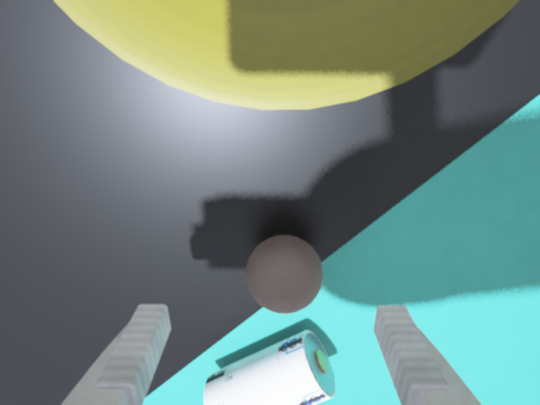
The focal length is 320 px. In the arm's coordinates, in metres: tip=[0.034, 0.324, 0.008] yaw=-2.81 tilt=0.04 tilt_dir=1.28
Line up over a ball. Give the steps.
Ball: at (284, 274)
Spot straight below the gripper: (272, 298)
Error right in the picture ≈ 0.004 m
Error up in the picture ≈ 0.007 m
Picture right, in the arm's axes = (cos(yaw), sin(yaw)) = (cos(-2.81), sin(-2.81)) = (-0.946, -0.326)
Picture up, in the arm's axes = (-sin(yaw), cos(yaw)) = (0.326, -0.946)
Move = error right × picture right + error up × picture up = 0.004 × (-0.946, -0.326) + 0.007 × (0.326, -0.946) = (-0.002, -0.008) m
Goal = tip + move = (0.034, 0.324) + (-0.002, -0.008) = (0.032, 0.316) m
Distance to move = √((-0.002)² + (-0.008)²) = 0.008 m
Already lined up (within 0.02 m)? 0.008 < 0.02, so yes
